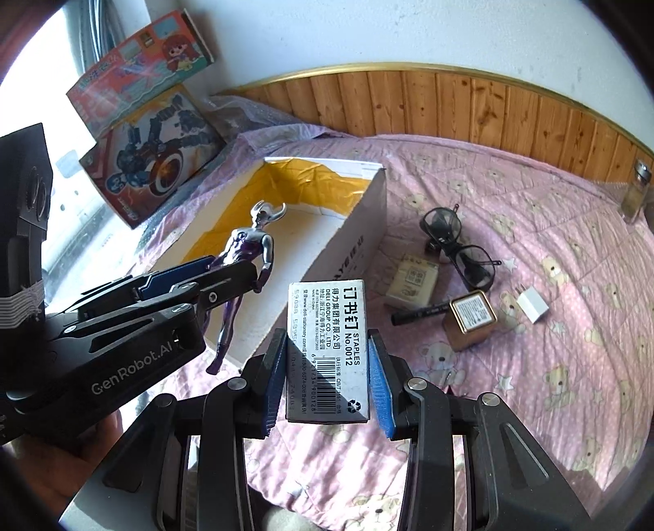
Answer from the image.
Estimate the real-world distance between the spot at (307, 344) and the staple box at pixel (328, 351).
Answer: 10 millimeters.
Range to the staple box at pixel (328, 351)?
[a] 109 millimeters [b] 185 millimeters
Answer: a
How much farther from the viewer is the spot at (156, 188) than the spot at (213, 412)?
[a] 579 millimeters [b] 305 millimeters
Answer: a
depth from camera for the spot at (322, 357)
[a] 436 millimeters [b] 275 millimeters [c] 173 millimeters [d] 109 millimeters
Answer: d
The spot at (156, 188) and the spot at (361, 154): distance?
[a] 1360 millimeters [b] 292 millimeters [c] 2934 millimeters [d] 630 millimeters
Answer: d
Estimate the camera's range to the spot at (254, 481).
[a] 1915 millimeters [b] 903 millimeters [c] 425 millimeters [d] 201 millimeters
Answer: d
